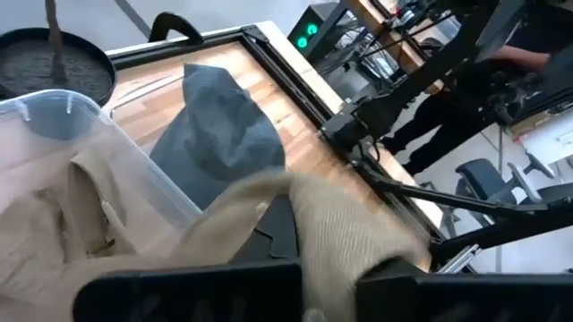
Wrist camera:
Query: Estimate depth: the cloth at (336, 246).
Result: 0.07 m
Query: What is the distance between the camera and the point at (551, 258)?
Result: 3.09 m
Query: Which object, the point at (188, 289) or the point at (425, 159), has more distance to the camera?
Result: the point at (425, 159)
